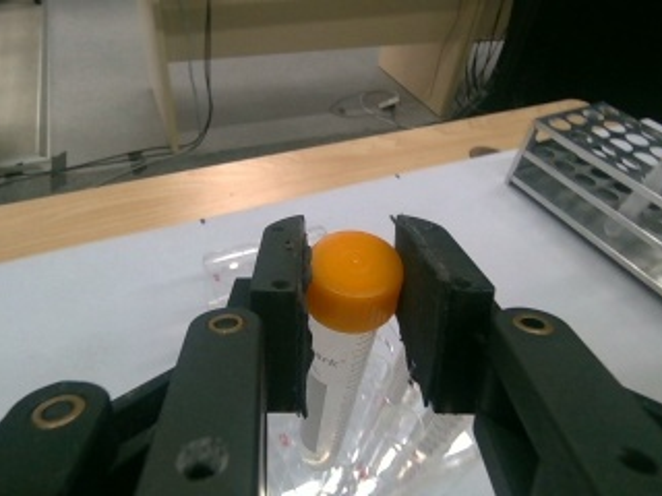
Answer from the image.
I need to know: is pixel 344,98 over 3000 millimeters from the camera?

no

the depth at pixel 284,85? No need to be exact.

~210 centimeters

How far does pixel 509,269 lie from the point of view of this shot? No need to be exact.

~38 centimeters

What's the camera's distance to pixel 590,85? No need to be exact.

~131 centimeters

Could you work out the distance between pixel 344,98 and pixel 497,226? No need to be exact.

~178 centimeters

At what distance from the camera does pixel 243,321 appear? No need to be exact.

~7 centimeters

